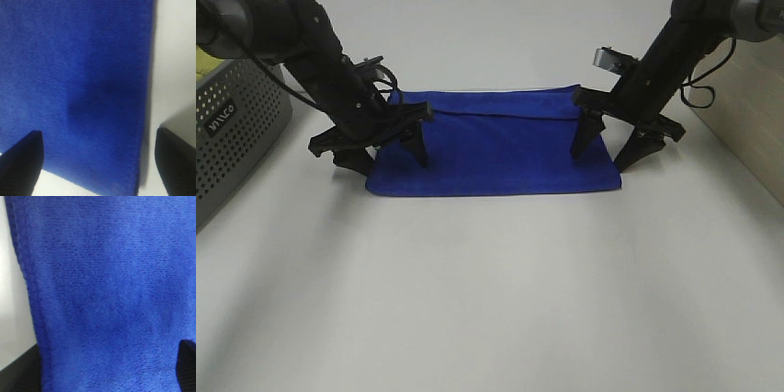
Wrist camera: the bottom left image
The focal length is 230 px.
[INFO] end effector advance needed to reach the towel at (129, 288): 0.015 meters
